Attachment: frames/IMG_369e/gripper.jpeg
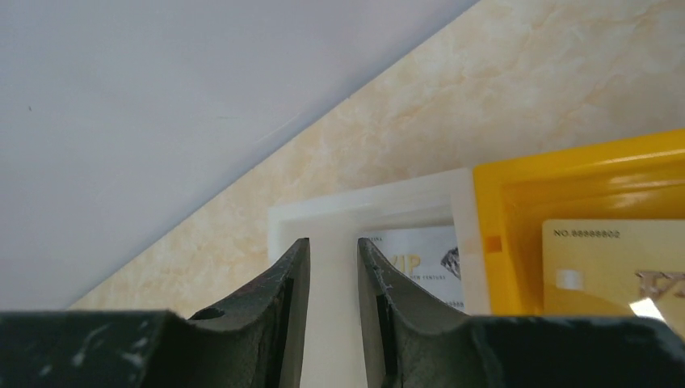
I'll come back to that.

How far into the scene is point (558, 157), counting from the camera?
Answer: 13.7 cm
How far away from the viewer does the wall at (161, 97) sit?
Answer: 23.6 cm
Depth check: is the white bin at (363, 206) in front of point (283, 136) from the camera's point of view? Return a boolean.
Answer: true
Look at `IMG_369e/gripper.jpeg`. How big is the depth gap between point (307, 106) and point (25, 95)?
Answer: 9.8 cm
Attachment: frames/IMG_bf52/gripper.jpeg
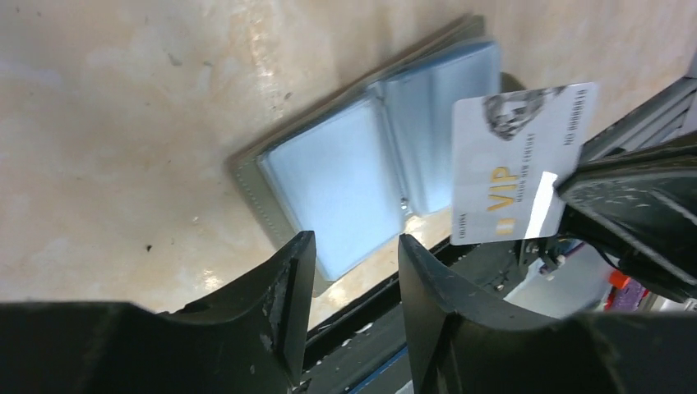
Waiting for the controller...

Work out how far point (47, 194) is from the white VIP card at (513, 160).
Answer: 17.7 cm
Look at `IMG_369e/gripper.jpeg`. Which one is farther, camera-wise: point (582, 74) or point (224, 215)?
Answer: point (224, 215)
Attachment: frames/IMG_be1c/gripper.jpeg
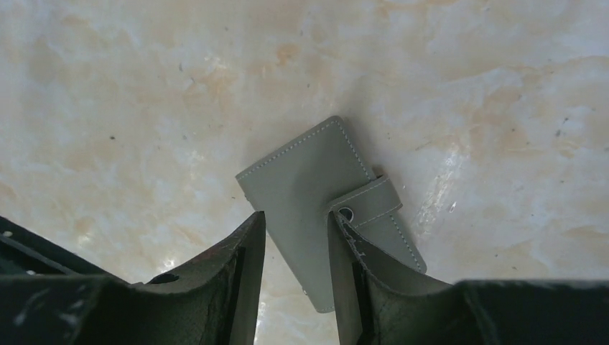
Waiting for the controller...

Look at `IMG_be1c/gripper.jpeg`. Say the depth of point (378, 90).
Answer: 18.1 cm
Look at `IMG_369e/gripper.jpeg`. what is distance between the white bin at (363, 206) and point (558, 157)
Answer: 8.9 cm
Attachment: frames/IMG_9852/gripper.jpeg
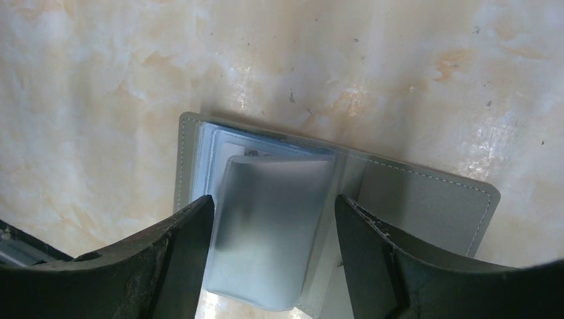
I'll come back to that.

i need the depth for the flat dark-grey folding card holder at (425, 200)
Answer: 13.8 cm
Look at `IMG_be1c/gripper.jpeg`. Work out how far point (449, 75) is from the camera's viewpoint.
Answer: 17.2 cm
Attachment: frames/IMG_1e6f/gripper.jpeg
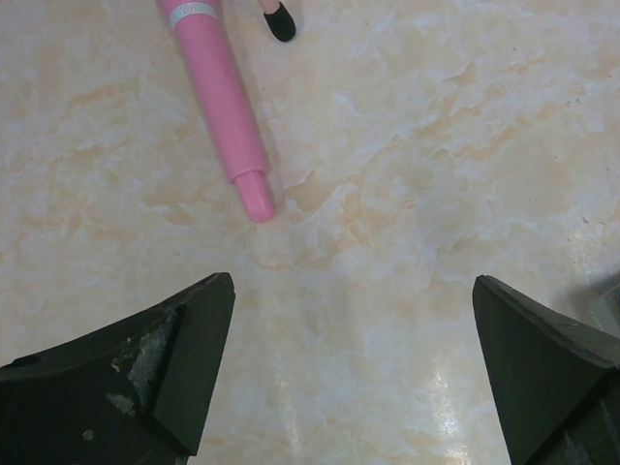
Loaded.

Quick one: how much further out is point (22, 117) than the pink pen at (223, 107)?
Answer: 8.5 cm
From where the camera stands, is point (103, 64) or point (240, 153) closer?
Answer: point (240, 153)
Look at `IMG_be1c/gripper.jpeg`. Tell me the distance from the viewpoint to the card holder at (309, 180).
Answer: 18.5 cm
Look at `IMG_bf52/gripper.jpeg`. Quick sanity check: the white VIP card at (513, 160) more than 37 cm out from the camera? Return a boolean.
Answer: false
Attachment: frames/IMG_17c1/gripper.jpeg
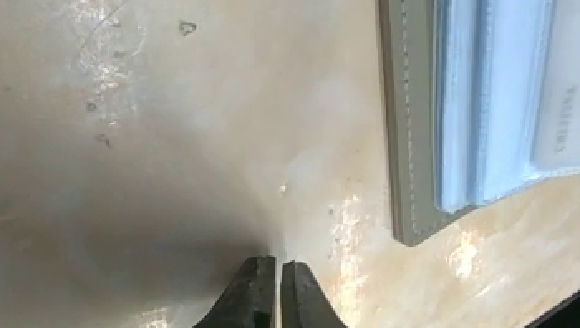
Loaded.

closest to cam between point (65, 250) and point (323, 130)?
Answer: point (65, 250)
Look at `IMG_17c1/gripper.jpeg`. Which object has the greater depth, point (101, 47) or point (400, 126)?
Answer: point (400, 126)
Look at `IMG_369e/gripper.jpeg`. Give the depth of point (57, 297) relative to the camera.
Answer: 46.4 cm
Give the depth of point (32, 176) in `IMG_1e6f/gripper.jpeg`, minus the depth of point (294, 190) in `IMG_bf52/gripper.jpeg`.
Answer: 23.3 cm
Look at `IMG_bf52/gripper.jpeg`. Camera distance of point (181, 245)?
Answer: 15.6 cm
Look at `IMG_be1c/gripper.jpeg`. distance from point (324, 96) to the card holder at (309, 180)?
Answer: 5.2 cm
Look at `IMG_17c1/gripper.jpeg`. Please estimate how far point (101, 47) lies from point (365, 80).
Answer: 5.8 cm
